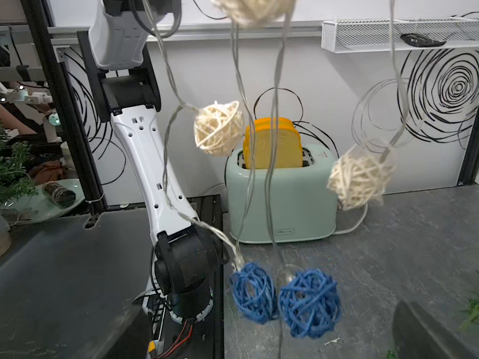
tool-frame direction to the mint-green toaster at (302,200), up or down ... down
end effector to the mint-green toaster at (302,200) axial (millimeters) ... 383
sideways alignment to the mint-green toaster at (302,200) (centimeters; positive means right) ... 5.7
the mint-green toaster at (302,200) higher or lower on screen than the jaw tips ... higher
